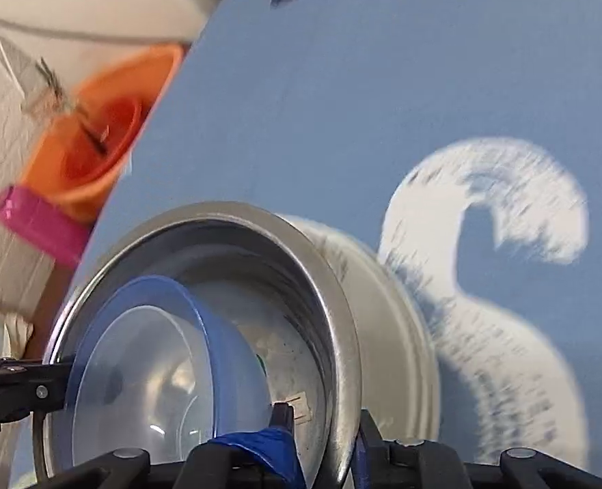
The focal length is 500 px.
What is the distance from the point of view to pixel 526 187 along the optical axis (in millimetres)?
224

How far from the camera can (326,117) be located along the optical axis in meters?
0.325

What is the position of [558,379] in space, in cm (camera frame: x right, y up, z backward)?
(10.0, -5.1, -17.6)

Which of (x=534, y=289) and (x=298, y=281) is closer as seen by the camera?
(x=298, y=281)

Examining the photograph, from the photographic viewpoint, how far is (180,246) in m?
0.174

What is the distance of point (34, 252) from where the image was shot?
3.068 ft

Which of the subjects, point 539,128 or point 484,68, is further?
point 484,68

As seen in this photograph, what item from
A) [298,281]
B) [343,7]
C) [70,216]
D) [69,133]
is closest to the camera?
[298,281]

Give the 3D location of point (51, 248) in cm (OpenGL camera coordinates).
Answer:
(-33.9, 0.1, -63.5)

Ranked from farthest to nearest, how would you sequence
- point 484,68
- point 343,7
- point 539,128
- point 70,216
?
point 70,216
point 343,7
point 484,68
point 539,128

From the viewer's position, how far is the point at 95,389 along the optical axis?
179 mm

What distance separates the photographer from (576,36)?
252mm

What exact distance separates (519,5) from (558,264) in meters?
0.192

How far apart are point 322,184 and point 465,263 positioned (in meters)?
0.105

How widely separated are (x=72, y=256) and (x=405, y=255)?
0.554 metres

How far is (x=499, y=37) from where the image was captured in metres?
0.282

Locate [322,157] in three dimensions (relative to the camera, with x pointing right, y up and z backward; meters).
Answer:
(0.013, 0.053, -0.307)

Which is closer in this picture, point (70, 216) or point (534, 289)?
point (534, 289)

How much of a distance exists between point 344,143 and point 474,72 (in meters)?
0.090

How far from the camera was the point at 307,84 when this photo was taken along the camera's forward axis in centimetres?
35.6

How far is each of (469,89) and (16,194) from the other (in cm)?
56.1

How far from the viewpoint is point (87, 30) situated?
2.372 ft
